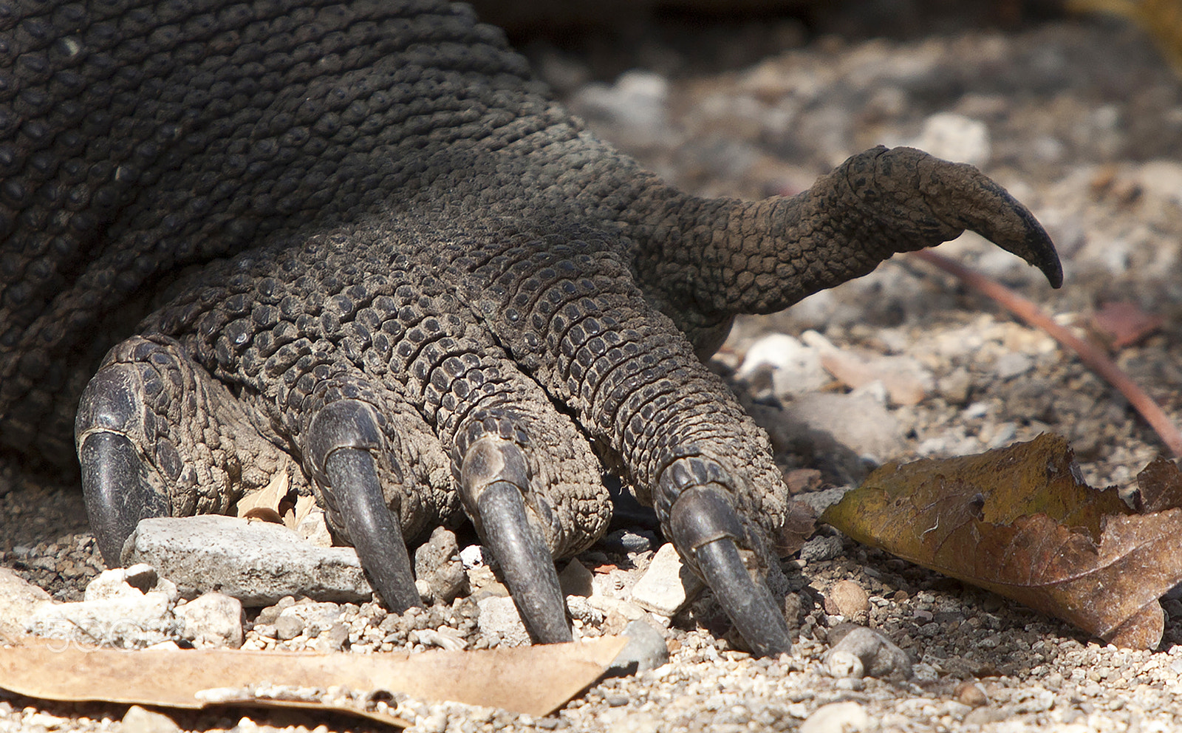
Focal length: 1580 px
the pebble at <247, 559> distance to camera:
261 mm
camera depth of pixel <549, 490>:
263 mm
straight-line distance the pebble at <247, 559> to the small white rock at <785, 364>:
178 mm
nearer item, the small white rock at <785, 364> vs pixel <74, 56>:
pixel <74, 56>
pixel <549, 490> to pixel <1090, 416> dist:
165 mm
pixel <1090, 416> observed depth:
371 mm
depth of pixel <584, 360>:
281 mm
